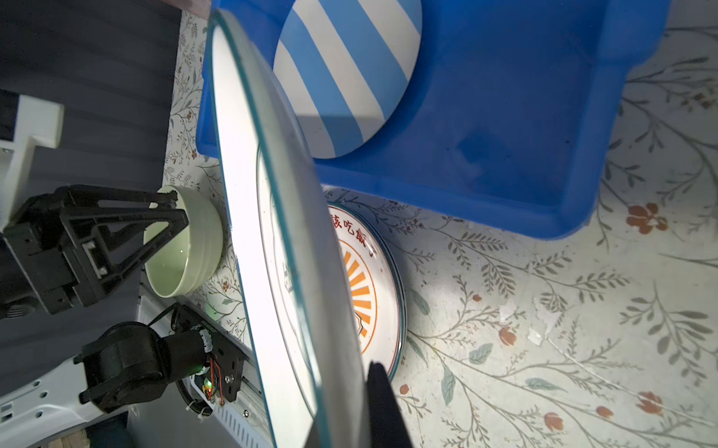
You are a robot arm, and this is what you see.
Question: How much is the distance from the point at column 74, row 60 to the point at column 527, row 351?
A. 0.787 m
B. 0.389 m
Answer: A

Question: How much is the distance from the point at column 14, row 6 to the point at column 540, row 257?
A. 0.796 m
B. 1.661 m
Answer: A

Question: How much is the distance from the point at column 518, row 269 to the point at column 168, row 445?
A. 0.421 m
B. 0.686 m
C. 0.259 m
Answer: B

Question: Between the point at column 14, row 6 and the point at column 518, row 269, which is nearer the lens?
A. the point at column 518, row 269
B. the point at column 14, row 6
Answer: A

